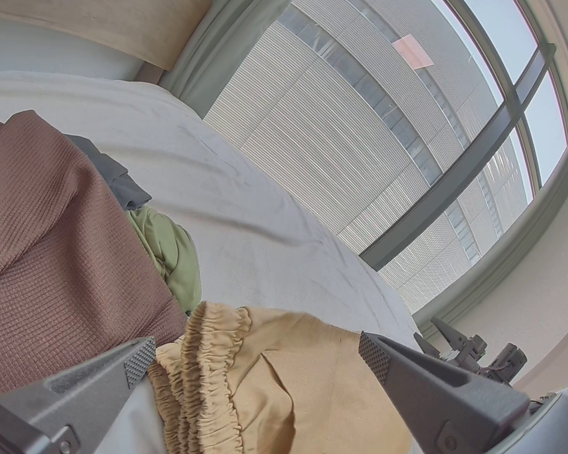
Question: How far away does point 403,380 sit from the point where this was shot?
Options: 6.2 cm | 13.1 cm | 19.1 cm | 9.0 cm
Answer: 6.2 cm

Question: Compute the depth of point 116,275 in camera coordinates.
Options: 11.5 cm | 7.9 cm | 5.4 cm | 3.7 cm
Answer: 11.5 cm

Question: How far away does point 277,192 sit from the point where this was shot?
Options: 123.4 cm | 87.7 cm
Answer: 87.7 cm

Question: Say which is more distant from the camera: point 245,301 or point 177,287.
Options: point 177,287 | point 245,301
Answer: point 245,301

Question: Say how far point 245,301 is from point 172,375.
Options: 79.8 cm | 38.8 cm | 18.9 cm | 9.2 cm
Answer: 18.9 cm

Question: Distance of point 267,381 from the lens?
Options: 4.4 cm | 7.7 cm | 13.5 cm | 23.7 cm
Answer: 13.5 cm

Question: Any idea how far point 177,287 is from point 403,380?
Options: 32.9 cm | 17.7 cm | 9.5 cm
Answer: 17.7 cm

